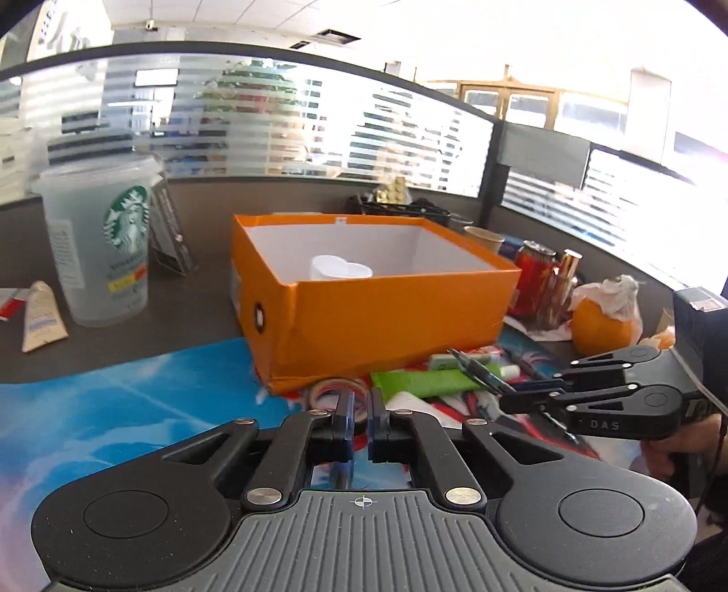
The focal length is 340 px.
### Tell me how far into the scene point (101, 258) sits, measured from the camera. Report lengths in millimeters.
268mm

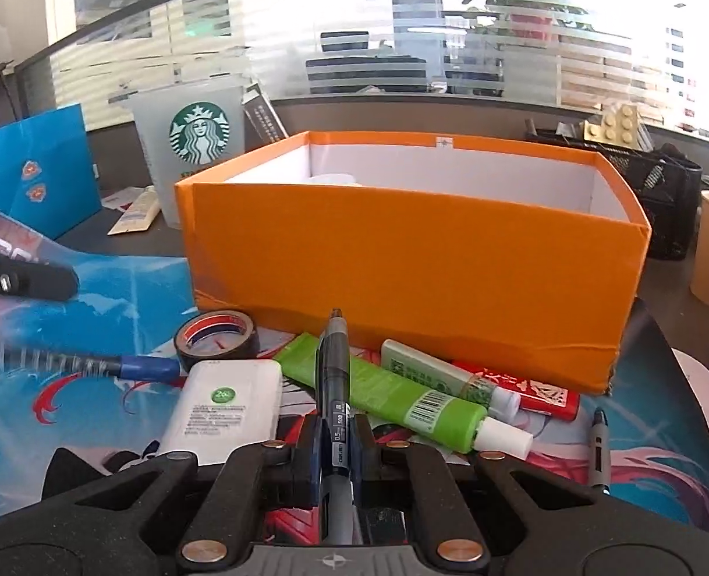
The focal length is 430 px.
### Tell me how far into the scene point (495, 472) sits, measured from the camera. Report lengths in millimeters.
81mm

